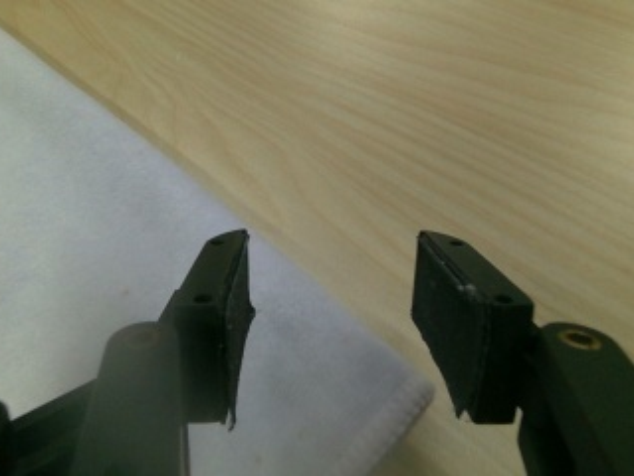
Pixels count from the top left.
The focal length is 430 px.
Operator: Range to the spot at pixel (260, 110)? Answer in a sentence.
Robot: It's roughly 18.8cm from the lens.
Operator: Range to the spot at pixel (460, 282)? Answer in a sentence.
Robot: It's roughly 8.0cm from the lens.
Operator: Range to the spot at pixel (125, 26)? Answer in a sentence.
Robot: It's roughly 22.2cm from the lens.
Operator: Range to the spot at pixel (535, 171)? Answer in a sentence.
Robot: It's roughly 16.6cm from the lens.
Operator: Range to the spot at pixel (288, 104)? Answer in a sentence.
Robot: It's roughly 18.9cm from the lens.
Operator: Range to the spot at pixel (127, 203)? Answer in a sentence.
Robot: It's roughly 16.9cm from the lens.
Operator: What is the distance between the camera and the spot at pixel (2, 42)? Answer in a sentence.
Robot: I'd say 22.2cm.
